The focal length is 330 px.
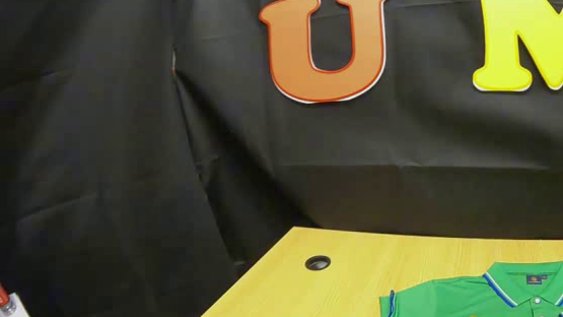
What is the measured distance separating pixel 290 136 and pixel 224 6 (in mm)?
426

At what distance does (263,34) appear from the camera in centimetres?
74.6

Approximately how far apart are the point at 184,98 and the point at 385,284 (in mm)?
689

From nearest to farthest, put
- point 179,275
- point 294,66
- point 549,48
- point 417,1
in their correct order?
point 549,48 → point 417,1 → point 294,66 → point 179,275

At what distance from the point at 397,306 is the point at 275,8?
0.753 meters

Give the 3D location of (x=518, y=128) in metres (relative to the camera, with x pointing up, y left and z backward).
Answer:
(0.076, -0.417, -0.470)

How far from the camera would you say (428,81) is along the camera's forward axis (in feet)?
1.828

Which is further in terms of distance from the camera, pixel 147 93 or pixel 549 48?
pixel 147 93

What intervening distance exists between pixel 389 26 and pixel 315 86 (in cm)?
20.9

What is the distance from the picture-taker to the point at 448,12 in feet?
1.686

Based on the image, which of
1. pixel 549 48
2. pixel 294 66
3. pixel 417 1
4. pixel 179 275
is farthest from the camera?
pixel 179 275

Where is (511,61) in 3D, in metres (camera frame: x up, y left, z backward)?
(0.220, -0.394, -0.458)

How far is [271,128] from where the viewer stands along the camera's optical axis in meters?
0.764

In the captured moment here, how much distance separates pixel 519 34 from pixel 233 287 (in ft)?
2.538

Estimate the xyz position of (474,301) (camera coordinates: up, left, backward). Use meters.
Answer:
(-0.251, -0.285, -0.389)

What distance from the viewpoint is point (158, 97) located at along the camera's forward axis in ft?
2.547

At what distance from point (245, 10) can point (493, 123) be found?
2.117ft

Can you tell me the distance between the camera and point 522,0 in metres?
0.418

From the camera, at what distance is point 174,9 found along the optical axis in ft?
2.519

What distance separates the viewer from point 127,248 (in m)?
0.731

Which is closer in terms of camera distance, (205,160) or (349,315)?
(349,315)

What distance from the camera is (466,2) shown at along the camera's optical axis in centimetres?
49.0

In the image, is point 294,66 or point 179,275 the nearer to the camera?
point 294,66
